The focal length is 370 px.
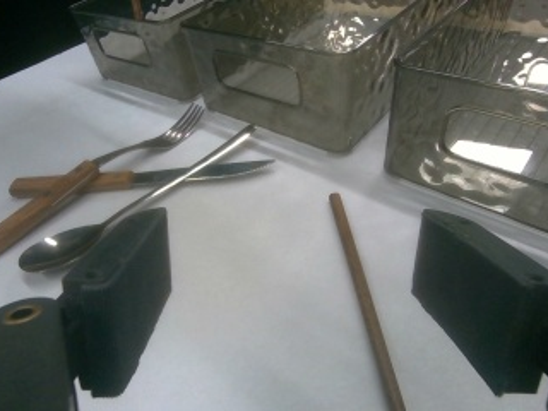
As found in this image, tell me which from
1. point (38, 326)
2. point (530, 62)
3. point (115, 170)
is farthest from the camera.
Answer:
point (530, 62)

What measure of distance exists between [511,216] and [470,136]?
0.190 feet

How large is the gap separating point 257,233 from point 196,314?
61 mm

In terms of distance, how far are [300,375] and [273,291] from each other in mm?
46

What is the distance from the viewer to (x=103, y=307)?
64mm

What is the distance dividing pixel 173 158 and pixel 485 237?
24.8 cm

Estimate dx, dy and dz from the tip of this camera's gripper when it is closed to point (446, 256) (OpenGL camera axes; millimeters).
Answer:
(37, -6, 22)

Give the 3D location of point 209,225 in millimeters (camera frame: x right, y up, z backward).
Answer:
(-41, -13, -237)

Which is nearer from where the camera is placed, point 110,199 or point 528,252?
point 528,252

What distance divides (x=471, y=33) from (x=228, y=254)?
250mm

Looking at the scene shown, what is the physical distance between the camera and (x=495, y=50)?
35.5 centimetres

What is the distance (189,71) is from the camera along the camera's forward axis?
0.340 meters

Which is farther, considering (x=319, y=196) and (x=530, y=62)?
(x=530, y=62)

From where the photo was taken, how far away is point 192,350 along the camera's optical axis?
17.9 cm

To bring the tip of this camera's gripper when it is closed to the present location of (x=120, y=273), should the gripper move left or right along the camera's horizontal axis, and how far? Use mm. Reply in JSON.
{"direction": "left", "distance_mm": 33}

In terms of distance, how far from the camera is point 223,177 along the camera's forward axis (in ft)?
0.866

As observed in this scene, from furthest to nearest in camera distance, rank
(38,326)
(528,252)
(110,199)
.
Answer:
(110,199) > (528,252) > (38,326)

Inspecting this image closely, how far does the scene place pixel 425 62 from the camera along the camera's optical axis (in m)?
0.233

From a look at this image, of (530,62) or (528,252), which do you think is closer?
(528,252)

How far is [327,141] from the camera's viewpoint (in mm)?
268

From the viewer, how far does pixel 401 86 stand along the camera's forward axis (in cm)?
20.4

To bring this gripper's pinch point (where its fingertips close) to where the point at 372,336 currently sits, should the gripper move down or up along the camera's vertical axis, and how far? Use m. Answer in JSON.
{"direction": "down", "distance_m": 0.053}

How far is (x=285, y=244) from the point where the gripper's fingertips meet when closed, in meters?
0.109

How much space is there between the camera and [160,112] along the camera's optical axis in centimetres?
34.9

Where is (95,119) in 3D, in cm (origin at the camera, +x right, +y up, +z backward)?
(-17.4, 8.4, -35.3)

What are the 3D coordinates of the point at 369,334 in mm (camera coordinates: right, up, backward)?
(44, -60, -175)

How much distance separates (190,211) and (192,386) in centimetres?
11.4
